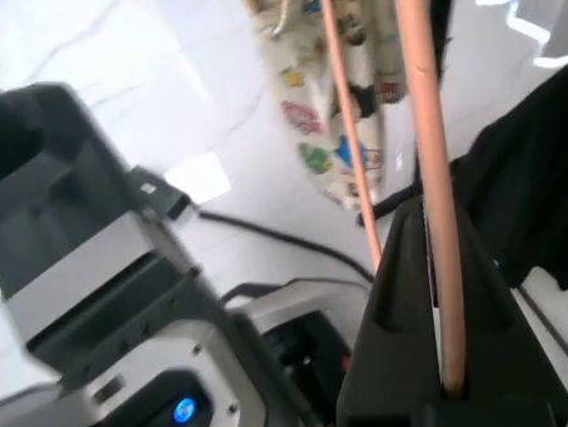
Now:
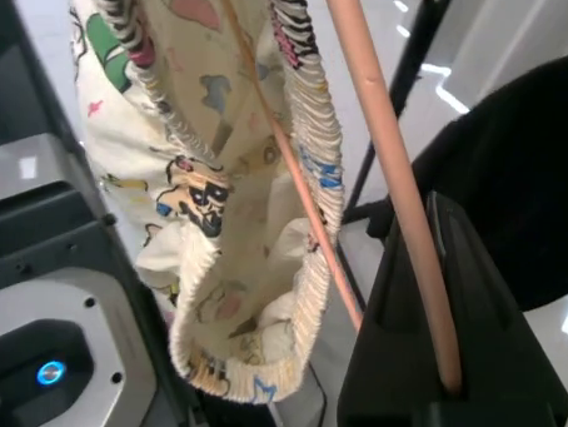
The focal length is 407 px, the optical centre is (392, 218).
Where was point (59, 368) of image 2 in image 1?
[190, 405]
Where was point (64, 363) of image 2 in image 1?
[193, 401]
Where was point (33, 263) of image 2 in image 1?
[150, 322]
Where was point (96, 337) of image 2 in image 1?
[209, 377]
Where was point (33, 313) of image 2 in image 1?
[157, 367]
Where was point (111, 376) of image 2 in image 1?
[228, 407]
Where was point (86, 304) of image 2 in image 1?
[195, 351]
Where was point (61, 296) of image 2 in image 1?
[175, 347]
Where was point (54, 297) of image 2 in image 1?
[169, 350]
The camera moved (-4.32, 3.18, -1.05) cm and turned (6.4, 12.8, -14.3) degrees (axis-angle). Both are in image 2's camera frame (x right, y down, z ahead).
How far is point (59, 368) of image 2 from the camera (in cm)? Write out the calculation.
Same point in image 1: (190, 405)
Lens distortion: small
Without the rotation = (190, 405) rotated by (-6.4, -12.8, 14.3) degrees = (-17, 419)
Parallax in x = -17 - 59 = -76 px
Pixels from centre = -17 - 392 = -409 px
Depth = (focal length * move right - pixels from centre * move ahead) / parallax = (407 * (-4.32) - (-409) * (-1.05)) / (-76) = (-1758.24 - 429.45) / (-76) = -2187.69 / (-76) = 28.8 cm
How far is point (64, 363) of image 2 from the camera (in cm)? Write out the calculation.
Same point in image 1: (193, 401)
Lens distortion: small
Without the rotation = (193, 401) rotated by (-6.4, -12.8, 14.3) degrees = (-11, 414)
Parallax in x = -11 - 64 = -75 px
Pixels from centre = -11 - 392 = -403 px
Depth = (focal length * move right - pixels from centre * move ahead) / parallax = (407 * (-4.32) - (-403) * (-1.05)) / (-75) = (-1758.24 - 423.15) / (-75) = -2181.39 / (-75) = 29.1 cm
